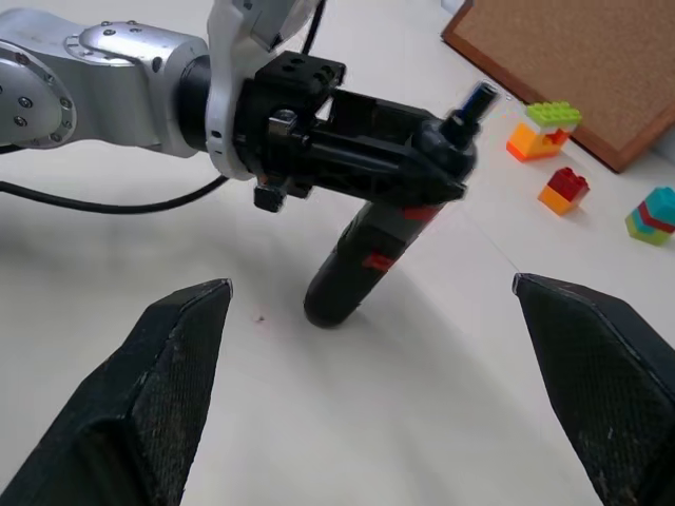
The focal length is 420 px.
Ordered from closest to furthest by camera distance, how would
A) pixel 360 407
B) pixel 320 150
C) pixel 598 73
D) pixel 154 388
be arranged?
1. pixel 154 388
2. pixel 320 150
3. pixel 360 407
4. pixel 598 73

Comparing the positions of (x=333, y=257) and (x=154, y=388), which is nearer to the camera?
(x=154, y=388)

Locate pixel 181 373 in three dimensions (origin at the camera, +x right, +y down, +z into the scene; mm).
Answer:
(-26, 21, 71)

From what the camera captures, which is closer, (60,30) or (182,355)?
(182,355)

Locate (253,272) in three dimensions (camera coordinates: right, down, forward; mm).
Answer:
(-56, 13, 292)

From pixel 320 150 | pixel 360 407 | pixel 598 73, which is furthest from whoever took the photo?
pixel 598 73

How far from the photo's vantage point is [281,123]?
0.183 m

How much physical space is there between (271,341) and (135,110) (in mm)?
152

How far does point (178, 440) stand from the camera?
6.9 cm

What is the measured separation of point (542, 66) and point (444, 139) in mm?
519

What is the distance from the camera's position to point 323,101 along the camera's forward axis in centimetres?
20.0

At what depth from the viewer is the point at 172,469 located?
0.067 meters

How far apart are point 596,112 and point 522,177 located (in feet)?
0.566

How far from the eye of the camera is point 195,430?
0.256 feet

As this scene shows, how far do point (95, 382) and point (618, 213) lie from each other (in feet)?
1.747

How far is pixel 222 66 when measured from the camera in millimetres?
178

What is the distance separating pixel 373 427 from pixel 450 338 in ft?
0.293

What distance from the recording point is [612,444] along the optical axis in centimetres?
6.7

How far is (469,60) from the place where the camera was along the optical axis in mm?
668

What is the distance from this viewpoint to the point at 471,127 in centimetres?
17.2

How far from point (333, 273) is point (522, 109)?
0.484 meters

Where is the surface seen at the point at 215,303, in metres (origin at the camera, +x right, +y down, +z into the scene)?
(-0.026, 0.011, 0.091)

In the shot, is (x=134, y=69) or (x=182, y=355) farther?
(x=134, y=69)
